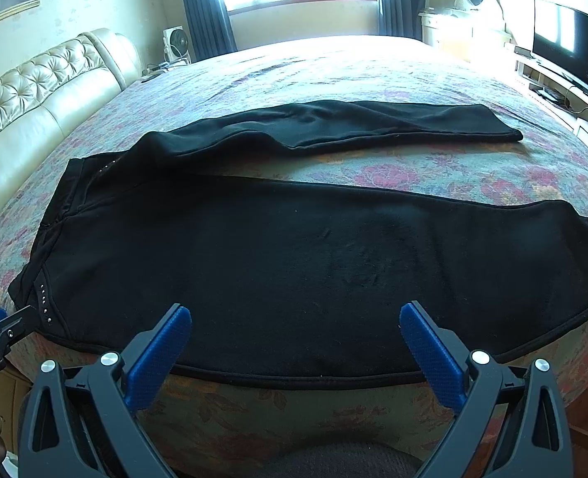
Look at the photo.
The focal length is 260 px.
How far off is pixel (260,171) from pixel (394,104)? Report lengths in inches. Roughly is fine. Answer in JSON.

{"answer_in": 10}

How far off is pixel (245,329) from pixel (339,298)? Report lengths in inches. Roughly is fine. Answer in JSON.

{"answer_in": 3}

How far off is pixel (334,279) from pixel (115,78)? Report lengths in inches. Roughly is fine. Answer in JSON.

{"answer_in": 73}

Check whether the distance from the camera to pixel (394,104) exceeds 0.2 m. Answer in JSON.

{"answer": true}

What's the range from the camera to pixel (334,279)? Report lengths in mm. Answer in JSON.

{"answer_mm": 180}

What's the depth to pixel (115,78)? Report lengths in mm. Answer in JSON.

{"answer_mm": 1099}

